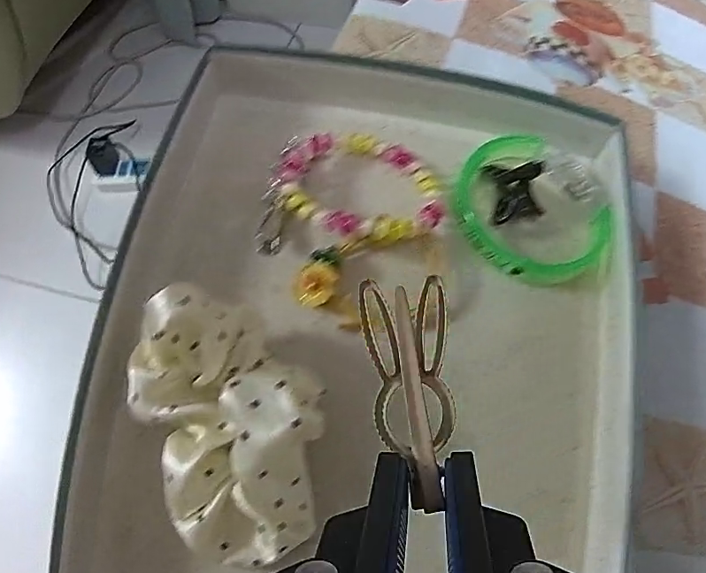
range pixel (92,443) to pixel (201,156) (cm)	14.4
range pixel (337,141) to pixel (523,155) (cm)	9.2
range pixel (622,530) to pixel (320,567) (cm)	14.7
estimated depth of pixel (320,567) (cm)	7.8
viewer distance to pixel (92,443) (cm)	18.6
